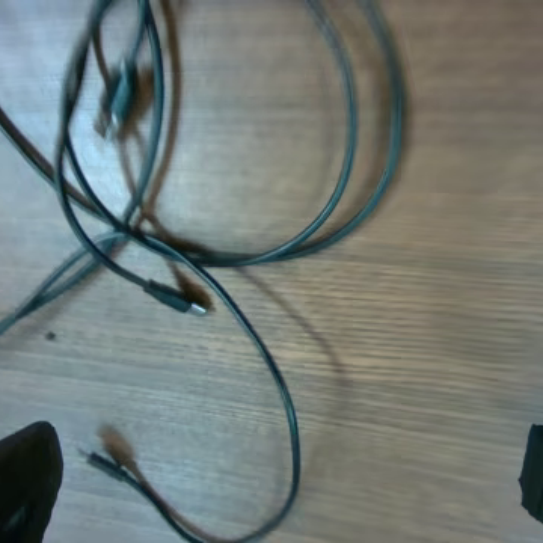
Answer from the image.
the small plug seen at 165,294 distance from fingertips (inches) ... 6
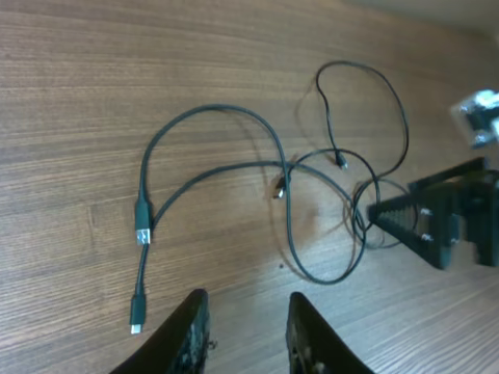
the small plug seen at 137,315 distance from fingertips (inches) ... 9
